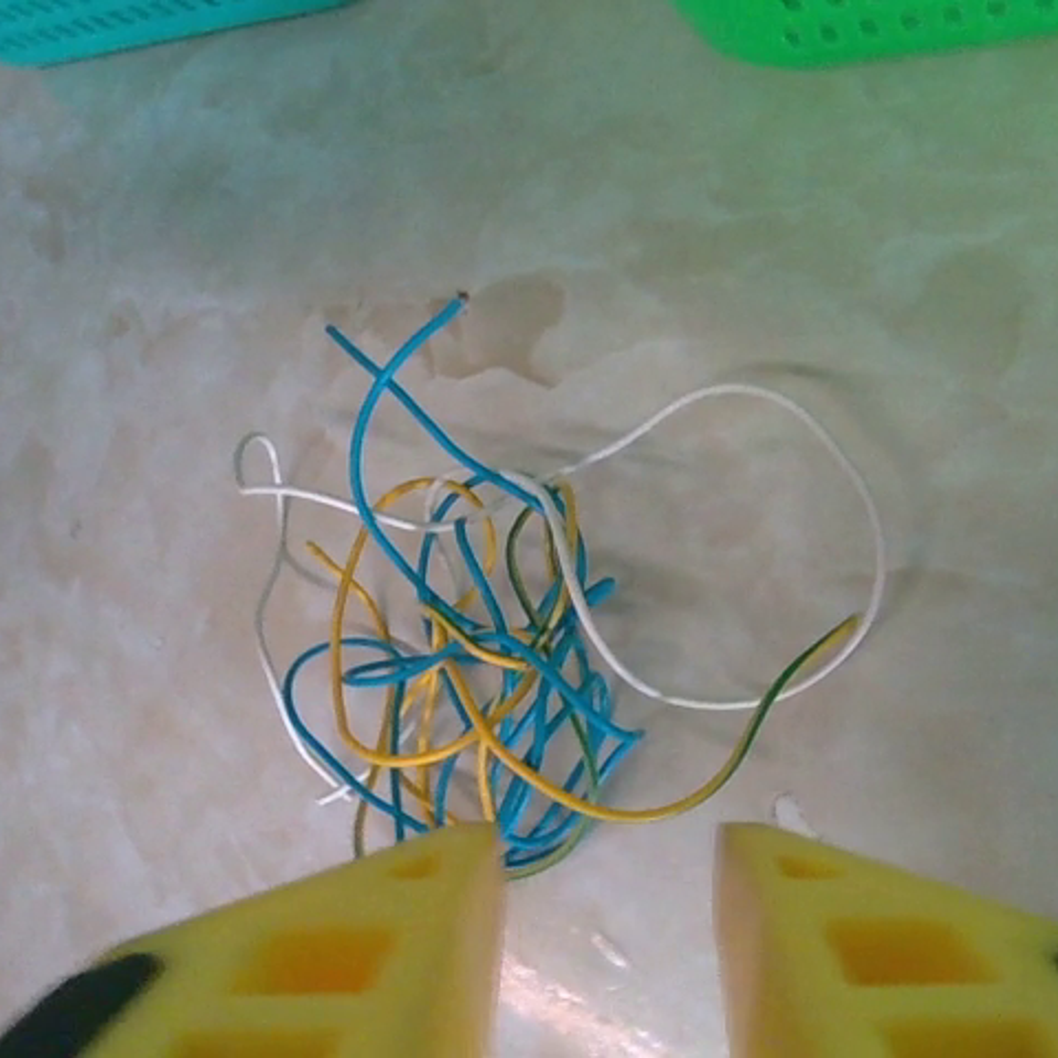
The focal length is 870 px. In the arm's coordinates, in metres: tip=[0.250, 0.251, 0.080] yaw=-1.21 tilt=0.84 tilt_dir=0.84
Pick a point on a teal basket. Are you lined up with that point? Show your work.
Teal basket: at (16, 31)
Going straight down, the gripper lands at: (789, 828)
Gap right in the image ≈ -0.248 m
Gap up in the image ≈ 0.261 m
Image right, in the arm's axes = (cos(yaw), sin(yaw)) = (cos(-1.21), sin(-1.21)) = (0.353, -0.936)
Image up, in the arm's axes = (-sin(yaw), cos(yaw)) = (0.936, 0.353)
Move = gap right · image right + gap up · image up = -0.248 · (0.353, -0.936) + 0.261 · (0.936, 0.353) = (0.157, 0.324) m
New position = tip + move = (0.250, 0.251) + (0.157, 0.324) = (0.407, 0.575) m
Distance to move = √(0.157² + 0.324²) = 0.360 m
Lined up (within 0.02 m)? 0.360 ≥ 0.02, so no
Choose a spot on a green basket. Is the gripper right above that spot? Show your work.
Green basket: at (761, 31)
Going straight down, the gripper lands at: (789, 828)
Gap right in the image ≈ 0.011 m, after correcting for the viewing angle (in raw pixels, the point is left of the landing spot)
Gap up in the image ≈ 0.148 m
Image right, in the arm's axes = (cos(yaw), sin(yaw)) = (cos(-1.21), sin(-1.21)) = (0.353, -0.936)
Image up, in the arm's axes = (-sin(yaw), cos(yaw)) = (0.936, 0.353)
Move = gap right · image right + gap up · image up = 0.011 · (0.353, -0.936) + 0.148 · (0.936, 0.353) = (0.142, 0.042) m
New position = tip + move = (0.250, 0.251) + (0.142, 0.042) = (0.392, 0.293) m
Distance to move = √(0.142² + 0.042²) = 0.148 m
Lined up (within 0.02 m)? 0.148 ≥ 0.02, so no
